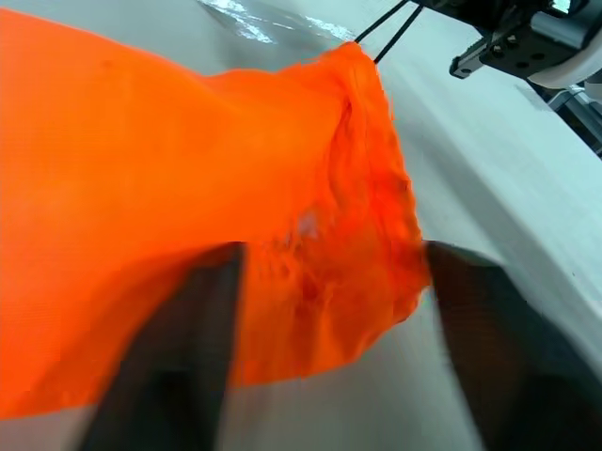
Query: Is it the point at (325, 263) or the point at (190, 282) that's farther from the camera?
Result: the point at (325, 263)
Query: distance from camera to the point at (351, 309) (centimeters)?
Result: 11.5 centimetres
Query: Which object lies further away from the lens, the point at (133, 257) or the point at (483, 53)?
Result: the point at (483, 53)
